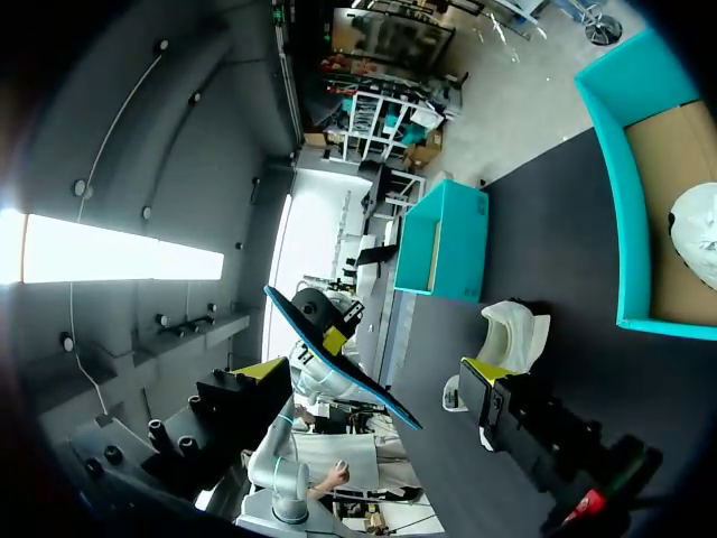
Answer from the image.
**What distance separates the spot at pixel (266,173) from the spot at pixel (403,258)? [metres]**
Roughly 5.14 meters

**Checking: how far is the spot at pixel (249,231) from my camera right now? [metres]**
Roughly 4.62 meters

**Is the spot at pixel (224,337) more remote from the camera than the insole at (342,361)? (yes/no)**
Yes

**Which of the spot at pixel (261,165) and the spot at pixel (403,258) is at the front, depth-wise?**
The spot at pixel (403,258)

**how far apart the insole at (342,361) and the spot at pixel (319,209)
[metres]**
Roughly 5.03 meters

